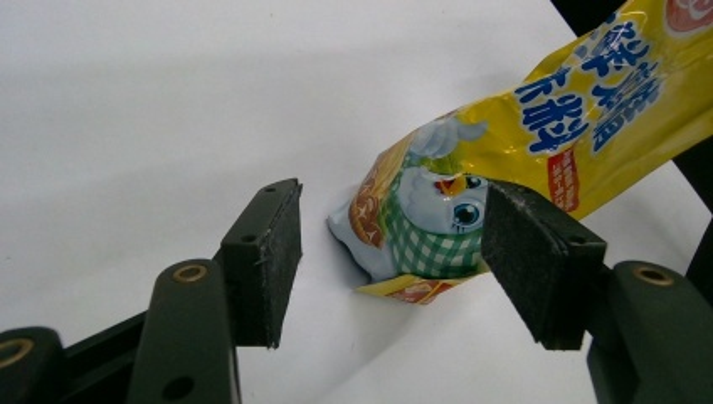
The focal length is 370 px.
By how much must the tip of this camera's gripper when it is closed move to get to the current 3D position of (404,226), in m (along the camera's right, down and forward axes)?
(0.012, 0.009, 0.052)

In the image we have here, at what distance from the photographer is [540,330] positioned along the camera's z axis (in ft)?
0.257

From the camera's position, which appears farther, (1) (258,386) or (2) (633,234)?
(2) (633,234)

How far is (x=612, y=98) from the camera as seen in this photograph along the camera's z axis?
13.2 cm

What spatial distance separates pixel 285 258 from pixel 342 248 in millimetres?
117

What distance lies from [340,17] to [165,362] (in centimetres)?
29.9

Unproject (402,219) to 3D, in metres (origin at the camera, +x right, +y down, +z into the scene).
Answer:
(0.021, 0.008, 0.166)

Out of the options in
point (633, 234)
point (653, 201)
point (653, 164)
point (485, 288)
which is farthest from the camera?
point (653, 201)

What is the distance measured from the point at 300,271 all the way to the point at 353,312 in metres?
0.036

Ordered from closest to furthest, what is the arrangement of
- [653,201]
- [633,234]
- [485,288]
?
1. [485,288]
2. [633,234]
3. [653,201]

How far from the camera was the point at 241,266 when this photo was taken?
0.239 ft

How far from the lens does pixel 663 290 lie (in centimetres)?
6.3

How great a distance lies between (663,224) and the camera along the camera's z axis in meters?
0.427

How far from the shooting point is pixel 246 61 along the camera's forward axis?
0.229 meters

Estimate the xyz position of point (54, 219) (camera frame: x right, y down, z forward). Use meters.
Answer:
(-0.123, 0.007, 0.148)

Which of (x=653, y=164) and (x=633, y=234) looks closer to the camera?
(x=653, y=164)

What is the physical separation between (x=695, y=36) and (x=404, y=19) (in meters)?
0.264

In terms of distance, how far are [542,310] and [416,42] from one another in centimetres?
30.6

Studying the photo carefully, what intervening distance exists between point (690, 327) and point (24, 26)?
0.261 metres

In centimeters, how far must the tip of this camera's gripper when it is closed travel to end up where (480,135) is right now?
7.0

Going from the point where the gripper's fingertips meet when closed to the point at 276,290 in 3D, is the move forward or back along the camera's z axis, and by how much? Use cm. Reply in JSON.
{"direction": "back", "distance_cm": 3.1}

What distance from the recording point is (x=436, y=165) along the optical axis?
164 millimetres

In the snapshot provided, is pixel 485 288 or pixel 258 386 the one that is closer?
pixel 258 386

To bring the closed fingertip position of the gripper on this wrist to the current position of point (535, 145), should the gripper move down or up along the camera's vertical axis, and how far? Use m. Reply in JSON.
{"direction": "up", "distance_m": 0.024}

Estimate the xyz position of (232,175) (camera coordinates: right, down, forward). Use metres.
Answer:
(-0.065, -0.014, 0.193)

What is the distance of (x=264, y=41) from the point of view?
9.58 inches

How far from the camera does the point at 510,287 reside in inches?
3.63
